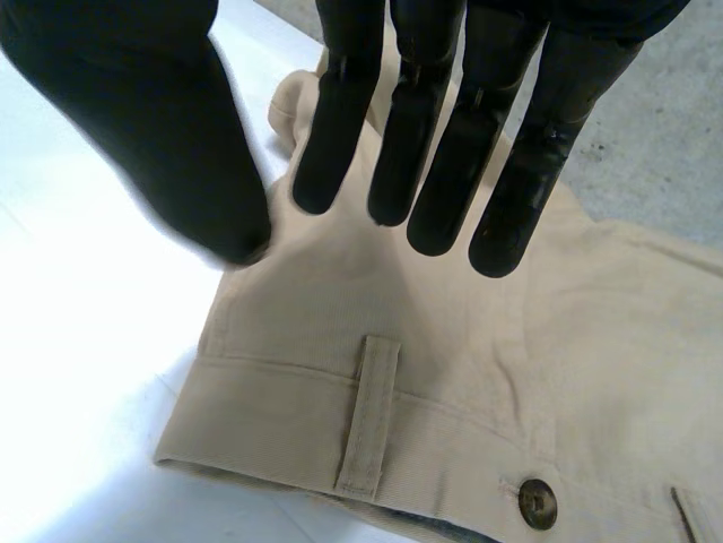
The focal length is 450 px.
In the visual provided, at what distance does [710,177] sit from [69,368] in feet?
2.006

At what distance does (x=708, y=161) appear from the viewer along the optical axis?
48.6cm

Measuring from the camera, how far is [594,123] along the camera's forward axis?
53.3cm

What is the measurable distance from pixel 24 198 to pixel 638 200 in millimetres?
597

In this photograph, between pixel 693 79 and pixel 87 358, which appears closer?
pixel 87 358

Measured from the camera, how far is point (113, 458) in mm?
143

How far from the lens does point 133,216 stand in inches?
8.99

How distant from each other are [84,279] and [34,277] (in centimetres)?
1.8

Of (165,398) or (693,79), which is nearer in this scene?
(165,398)

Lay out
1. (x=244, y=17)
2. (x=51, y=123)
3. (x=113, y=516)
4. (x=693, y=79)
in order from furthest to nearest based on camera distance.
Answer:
(x=244, y=17)
(x=693, y=79)
(x=51, y=123)
(x=113, y=516)

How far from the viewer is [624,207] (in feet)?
1.785

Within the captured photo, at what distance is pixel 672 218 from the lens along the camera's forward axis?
521mm

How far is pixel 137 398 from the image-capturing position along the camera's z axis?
160mm

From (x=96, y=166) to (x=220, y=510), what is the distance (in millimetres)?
196

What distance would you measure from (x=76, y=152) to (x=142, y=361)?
14.7 centimetres

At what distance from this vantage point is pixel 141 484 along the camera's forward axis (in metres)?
0.141

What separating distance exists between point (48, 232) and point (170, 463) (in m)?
0.123

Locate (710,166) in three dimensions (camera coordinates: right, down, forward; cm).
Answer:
(38.9, -11.1, 48.7)

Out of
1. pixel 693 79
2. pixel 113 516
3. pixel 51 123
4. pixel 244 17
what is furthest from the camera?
pixel 244 17

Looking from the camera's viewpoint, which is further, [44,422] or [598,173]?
[598,173]

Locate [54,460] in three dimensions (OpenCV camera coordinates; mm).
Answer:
(-94, 60, 136)

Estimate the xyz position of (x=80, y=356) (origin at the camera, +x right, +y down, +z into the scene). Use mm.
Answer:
(-103, 33, 163)

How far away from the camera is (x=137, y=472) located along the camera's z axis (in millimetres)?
143
